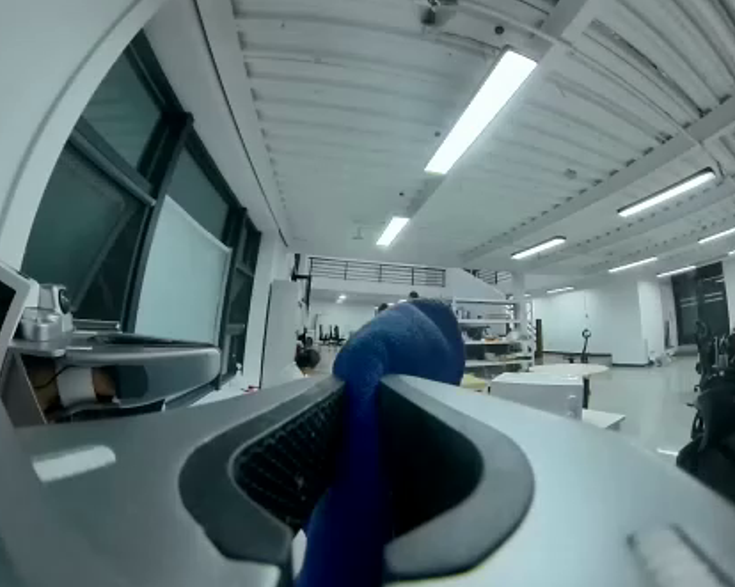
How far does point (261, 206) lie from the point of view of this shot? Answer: approx. 3.01 m
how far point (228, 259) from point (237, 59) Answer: approx. 2.15 m
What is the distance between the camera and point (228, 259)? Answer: approx. 2.86 m
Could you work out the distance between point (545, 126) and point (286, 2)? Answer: approx. 2.08 m
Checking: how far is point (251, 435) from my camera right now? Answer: approx. 0.07 m
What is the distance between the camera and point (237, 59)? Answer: approx. 1.17 m
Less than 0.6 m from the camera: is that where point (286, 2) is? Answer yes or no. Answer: no
